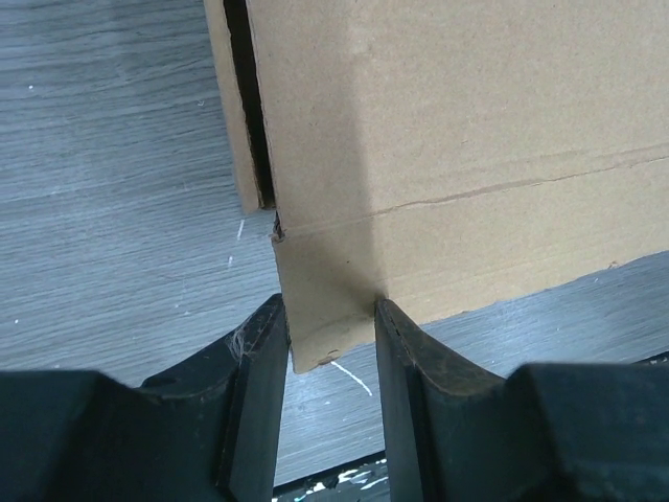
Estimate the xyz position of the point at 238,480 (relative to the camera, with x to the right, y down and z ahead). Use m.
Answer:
(-0.018, 0.042, 0.075)

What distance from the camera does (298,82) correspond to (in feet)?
0.349

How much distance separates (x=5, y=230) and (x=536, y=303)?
0.299m

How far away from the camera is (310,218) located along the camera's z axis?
0.401 ft

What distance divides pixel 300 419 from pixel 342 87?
0.711ft

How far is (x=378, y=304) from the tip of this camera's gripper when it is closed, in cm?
2.3

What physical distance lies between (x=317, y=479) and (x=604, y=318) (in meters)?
0.248

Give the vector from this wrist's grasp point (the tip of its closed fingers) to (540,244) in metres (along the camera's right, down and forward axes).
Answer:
(0.078, -0.020, 0.000)

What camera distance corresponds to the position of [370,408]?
278 millimetres

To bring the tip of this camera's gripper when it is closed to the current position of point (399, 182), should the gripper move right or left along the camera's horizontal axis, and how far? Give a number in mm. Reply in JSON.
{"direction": "right", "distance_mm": 22}

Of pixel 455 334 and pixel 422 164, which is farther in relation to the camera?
pixel 455 334

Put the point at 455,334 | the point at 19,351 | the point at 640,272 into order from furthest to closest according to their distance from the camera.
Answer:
the point at 640,272 > the point at 455,334 > the point at 19,351

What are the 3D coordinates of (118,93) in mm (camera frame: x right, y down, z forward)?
(-82, -61, 154)

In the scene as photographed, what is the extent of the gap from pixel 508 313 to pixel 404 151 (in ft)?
0.636

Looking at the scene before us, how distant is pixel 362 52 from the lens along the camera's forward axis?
11.0 centimetres

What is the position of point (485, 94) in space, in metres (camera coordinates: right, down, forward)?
(0.046, -0.049, 0.125)

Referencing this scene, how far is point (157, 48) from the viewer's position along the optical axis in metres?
0.151

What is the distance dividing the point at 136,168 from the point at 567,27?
0.165m

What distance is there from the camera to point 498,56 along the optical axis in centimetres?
12.3

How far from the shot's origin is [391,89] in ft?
0.380

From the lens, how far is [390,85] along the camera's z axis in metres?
0.115

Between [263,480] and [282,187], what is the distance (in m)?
0.075

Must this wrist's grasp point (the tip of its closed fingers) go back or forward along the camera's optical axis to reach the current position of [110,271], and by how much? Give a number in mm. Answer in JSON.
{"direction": "forward", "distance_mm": 34}

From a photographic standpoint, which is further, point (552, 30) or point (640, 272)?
point (640, 272)

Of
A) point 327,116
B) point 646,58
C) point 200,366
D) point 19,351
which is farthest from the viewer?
point 19,351

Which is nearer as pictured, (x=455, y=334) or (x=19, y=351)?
(x=19, y=351)

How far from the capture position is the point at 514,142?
0.132 metres
